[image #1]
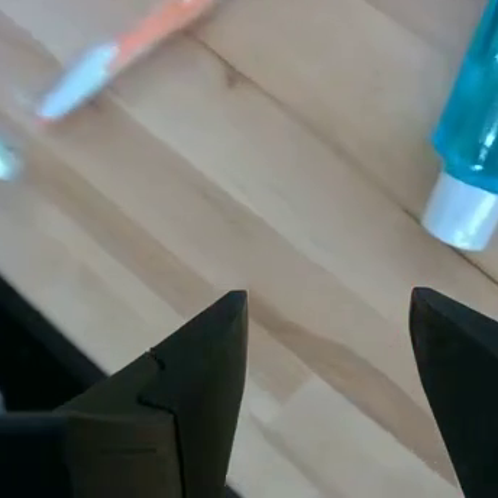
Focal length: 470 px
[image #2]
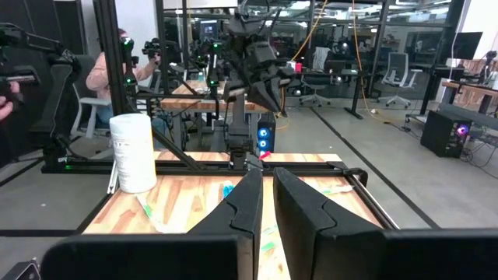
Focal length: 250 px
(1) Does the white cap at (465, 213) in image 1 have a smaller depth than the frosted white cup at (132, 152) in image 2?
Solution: Yes
